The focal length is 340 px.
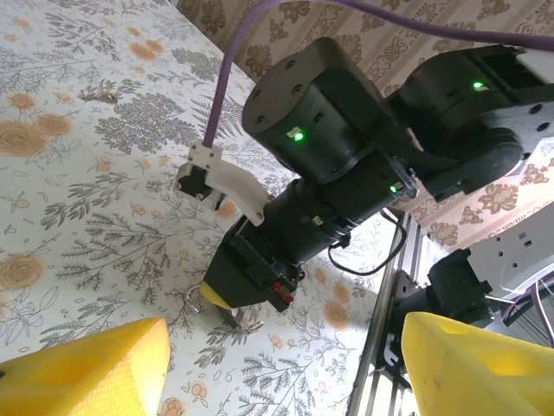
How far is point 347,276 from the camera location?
0.496 m

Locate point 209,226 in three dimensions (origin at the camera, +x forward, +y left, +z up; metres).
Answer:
(0.401, 0.083, -0.021)

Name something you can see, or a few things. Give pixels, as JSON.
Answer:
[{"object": "purple cable", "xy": [224, 77]}]

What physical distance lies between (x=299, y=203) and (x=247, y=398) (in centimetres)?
19.0

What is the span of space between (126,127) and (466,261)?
0.454m

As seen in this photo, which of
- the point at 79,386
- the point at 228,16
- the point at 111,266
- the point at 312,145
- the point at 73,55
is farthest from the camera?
the point at 228,16

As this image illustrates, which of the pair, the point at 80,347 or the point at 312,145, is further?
the point at 312,145

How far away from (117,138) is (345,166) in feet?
1.010

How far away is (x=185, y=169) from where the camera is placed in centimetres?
25.6

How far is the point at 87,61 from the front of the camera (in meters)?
0.450

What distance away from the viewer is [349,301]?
465 millimetres

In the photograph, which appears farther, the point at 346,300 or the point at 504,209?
the point at 504,209

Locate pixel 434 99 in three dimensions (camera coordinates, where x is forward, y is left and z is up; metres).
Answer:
(0.209, -0.096, 0.068)

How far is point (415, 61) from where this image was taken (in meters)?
0.625

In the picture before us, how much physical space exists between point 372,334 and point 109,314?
330 millimetres

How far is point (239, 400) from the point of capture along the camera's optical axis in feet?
0.977

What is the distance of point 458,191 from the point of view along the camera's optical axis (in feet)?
0.690

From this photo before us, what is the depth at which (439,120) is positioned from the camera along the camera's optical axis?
203 millimetres
